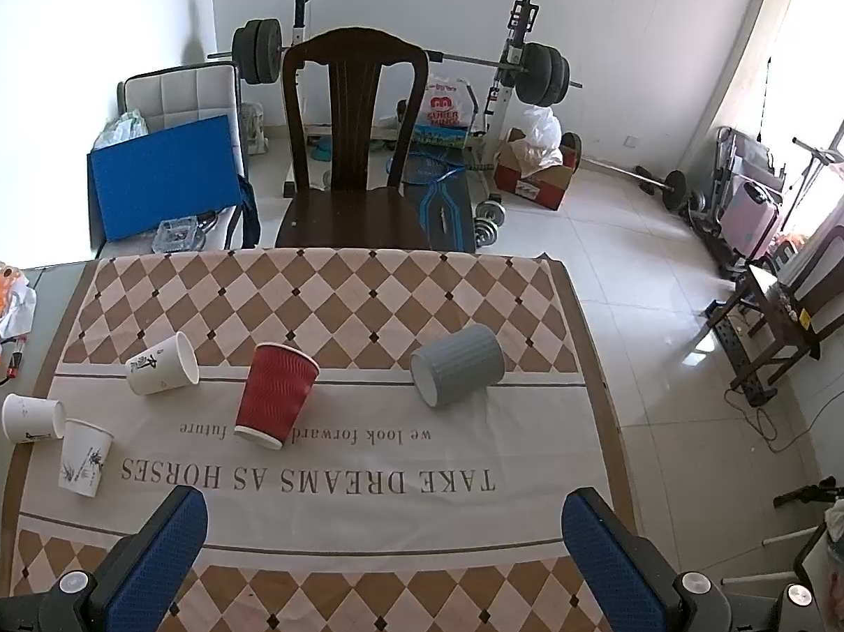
Input: Moving sideways at a steady speed, the white printed cup seen at x=163, y=367 would exit the picture slowest by heading which way, right or left?
Output: right
Input: Would you need to add to the white printed cup seen at x=163, y=367's x-coordinate to reach the centre's x?
Output: yes
Input: Moving the center of a region of interest from the grey cup seen at x=462, y=363 over to the red cup seen at x=280, y=379, is the horizontal move to the right or left?
Output: left
Input: To shift a zoomed-in viewing window from the red cup seen at x=280, y=379 over to the grey cup seen at x=462, y=363, would the window move right or left?
Output: right
